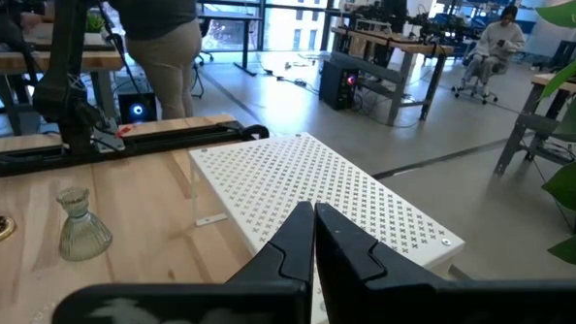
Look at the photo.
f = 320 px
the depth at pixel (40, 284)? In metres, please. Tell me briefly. It's about 0.40 m away.
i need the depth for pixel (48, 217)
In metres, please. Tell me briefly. It's roughly 0.51 m from the lens.
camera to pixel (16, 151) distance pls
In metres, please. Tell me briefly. Looks like 0.64 m.
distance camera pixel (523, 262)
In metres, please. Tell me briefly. Its depth is about 1.76 m.
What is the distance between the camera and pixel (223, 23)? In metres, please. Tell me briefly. That's 4.79 m.
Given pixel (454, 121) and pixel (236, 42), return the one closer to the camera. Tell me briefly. The nearer one is pixel (454, 121).
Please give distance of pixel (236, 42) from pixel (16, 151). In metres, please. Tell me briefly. Just about 4.73 m.
